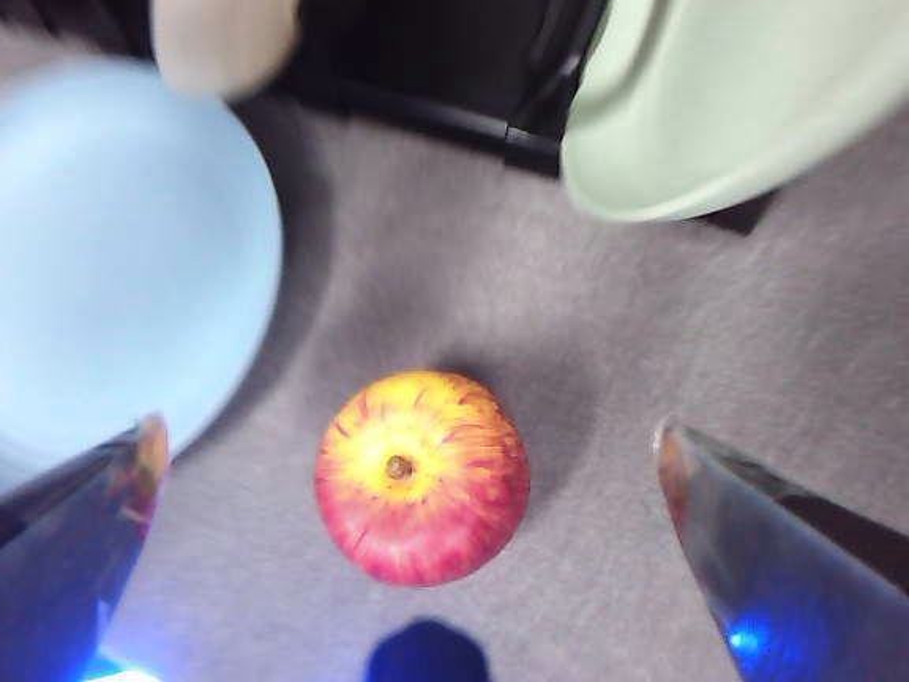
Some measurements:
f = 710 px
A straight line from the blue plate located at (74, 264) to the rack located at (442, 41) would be 19.8 centimeters long.
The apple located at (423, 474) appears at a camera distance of 22.1 centimeters.
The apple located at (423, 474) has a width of 6.7 centimeters.
